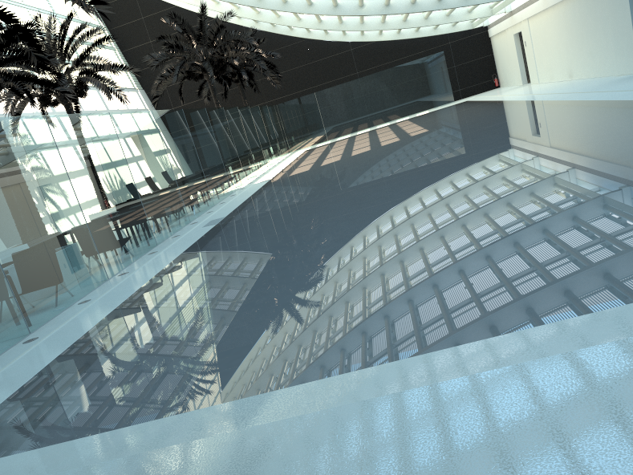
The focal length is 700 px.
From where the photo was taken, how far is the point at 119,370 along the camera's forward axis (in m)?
5.83

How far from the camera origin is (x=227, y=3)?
34.1 metres

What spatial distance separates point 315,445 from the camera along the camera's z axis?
3259mm

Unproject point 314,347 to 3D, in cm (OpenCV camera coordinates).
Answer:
(-2, 78, 491)

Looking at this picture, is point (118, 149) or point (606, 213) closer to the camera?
point (606, 213)

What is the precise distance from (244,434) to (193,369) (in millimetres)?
1690

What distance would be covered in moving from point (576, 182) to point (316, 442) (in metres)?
5.74

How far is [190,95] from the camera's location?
41.5 m

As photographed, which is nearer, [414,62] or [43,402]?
[43,402]

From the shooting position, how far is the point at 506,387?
130 inches

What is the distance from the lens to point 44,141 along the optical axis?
418 inches

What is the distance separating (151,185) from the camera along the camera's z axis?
584 inches

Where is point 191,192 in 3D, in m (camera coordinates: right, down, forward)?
(-3.12, -1.10, 17.74)

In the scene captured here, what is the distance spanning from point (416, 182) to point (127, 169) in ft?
18.3

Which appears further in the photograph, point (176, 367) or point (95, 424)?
point (176, 367)

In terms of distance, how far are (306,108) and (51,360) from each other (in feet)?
112

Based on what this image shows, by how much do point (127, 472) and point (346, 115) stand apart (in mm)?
37185

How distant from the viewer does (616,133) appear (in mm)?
10744

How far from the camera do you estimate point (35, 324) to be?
8715 mm

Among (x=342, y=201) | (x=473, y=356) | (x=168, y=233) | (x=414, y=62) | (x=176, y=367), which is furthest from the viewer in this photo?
(x=414, y=62)

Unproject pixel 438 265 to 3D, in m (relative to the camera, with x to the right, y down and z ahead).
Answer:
(1.07, 0.25, 6.19)

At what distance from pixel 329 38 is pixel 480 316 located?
3707 centimetres

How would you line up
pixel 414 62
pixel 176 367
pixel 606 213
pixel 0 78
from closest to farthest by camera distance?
pixel 176 367, pixel 606 213, pixel 0 78, pixel 414 62
